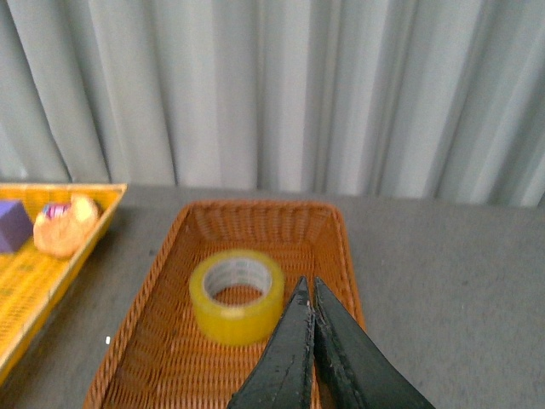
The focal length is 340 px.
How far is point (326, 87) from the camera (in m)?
0.631
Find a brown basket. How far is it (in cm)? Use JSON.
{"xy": [159, 364], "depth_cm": 36.0}
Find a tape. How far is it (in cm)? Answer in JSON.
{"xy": [244, 324], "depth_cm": 36.0}
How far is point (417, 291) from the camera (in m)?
0.471
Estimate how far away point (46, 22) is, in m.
0.545
